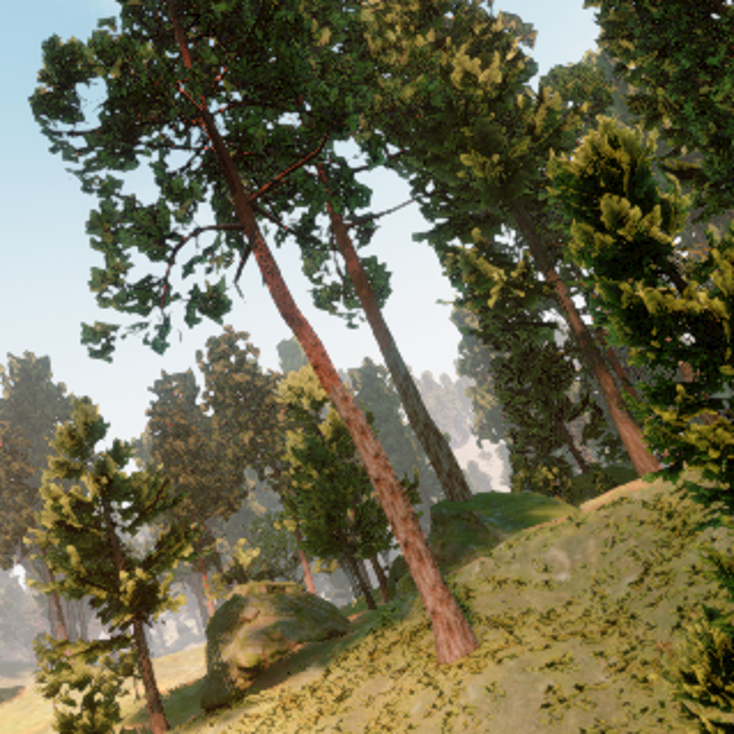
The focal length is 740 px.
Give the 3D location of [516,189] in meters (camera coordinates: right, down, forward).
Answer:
(10.73, -13.08, 52.84)

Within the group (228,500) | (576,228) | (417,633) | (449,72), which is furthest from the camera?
(228,500)

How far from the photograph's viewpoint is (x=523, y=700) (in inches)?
1043

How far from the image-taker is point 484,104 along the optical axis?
50944mm

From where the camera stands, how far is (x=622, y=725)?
2460 cm

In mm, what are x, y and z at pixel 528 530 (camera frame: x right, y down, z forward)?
(8227, 8201, 39237)

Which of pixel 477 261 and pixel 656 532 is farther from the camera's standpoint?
pixel 477 261

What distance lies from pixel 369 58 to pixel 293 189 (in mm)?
20001

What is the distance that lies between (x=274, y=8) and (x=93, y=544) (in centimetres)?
3057

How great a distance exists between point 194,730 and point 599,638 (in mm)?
18771

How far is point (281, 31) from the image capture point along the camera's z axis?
1582 inches

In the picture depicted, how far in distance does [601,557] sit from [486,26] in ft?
140

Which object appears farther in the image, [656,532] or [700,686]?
[656,532]

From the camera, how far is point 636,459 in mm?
49130

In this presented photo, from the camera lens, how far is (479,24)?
5621cm

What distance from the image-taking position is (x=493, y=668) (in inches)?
1124

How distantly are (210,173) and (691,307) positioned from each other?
34868 millimetres

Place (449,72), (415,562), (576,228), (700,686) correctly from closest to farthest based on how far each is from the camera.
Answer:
1. (576,228)
2. (700,686)
3. (415,562)
4. (449,72)

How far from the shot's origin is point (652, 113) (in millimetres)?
49532

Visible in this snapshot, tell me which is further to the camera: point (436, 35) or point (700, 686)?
point (436, 35)

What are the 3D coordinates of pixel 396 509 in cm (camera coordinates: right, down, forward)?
(118, 583, 3171)

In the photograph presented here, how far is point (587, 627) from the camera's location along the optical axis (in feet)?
99.3

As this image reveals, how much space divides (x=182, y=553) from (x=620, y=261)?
30.4 meters
